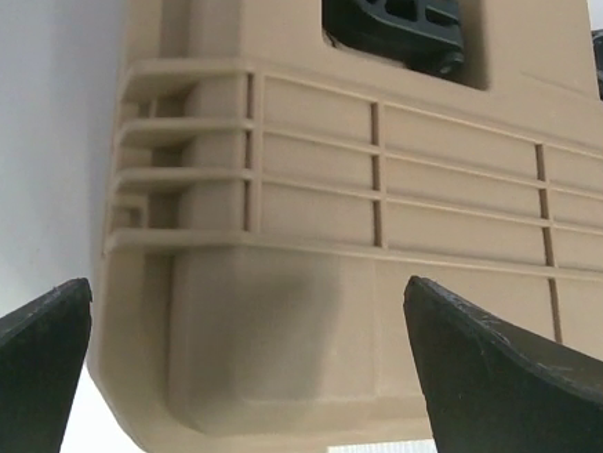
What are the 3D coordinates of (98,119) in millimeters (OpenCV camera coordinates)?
(-136, -71, 352)

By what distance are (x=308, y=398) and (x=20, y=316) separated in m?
0.094

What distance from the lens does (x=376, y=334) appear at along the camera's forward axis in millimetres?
188

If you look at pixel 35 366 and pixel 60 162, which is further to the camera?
pixel 60 162

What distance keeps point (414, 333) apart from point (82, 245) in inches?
9.95

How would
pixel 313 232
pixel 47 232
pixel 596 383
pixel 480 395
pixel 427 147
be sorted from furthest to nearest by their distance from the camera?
pixel 47 232 → pixel 427 147 → pixel 313 232 → pixel 480 395 → pixel 596 383

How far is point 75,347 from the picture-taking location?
13.4 cm

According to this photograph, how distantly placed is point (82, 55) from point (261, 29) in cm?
21.8

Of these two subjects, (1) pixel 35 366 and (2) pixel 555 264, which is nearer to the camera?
(1) pixel 35 366

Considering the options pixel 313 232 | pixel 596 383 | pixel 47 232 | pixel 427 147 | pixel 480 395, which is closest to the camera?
pixel 596 383

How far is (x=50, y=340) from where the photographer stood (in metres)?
0.118

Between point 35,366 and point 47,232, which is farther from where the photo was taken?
point 47,232

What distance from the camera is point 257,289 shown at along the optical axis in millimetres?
178

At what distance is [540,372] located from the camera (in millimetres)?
85

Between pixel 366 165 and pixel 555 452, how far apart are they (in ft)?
0.445

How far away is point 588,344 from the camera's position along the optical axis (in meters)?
0.238

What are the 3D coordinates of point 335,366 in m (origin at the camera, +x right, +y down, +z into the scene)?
(0.011, 0.046, 0.178)

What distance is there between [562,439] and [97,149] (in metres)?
0.330

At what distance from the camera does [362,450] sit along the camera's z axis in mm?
410

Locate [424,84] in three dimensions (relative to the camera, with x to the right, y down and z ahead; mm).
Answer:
(49, -57, 223)

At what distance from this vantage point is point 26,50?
1.106 feet

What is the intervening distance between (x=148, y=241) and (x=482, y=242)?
13.2cm

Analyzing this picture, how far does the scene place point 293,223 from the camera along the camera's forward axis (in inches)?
7.25
